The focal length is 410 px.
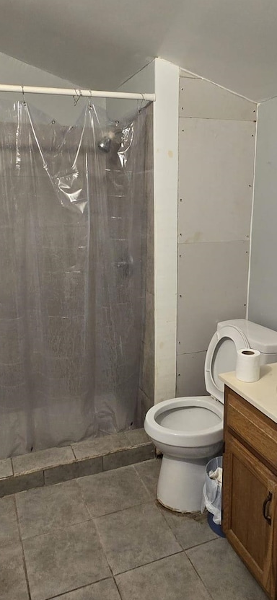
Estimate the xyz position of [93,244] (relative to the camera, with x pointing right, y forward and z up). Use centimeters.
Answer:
(-23, 204, 28)

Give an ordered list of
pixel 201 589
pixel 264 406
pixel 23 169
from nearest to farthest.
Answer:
pixel 264 406, pixel 201 589, pixel 23 169

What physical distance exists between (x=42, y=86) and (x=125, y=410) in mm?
2061

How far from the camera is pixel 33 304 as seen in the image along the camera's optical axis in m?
2.02

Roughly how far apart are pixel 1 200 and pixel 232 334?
1.26 meters

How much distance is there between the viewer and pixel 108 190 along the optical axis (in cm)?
202

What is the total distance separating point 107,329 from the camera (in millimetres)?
2186

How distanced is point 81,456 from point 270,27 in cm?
205

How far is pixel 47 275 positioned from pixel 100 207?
427mm

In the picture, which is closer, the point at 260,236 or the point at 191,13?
the point at 191,13

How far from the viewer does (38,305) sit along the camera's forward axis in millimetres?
2019

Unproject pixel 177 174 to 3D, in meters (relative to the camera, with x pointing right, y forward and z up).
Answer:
(0.19, 2.01, 0.63)

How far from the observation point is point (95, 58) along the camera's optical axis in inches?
82.6

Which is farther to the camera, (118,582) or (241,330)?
(241,330)

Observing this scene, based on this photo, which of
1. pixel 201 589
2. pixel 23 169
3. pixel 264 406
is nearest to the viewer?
pixel 264 406

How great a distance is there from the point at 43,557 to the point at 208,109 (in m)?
2.13

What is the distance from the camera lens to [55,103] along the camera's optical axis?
8.27 feet

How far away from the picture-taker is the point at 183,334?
2.21m

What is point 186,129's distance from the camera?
1977 mm

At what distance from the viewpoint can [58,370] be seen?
2.14 meters

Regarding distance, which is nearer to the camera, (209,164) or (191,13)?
(191,13)

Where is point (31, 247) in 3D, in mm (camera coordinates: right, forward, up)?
(-514, 1949, 254)

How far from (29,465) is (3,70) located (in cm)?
223
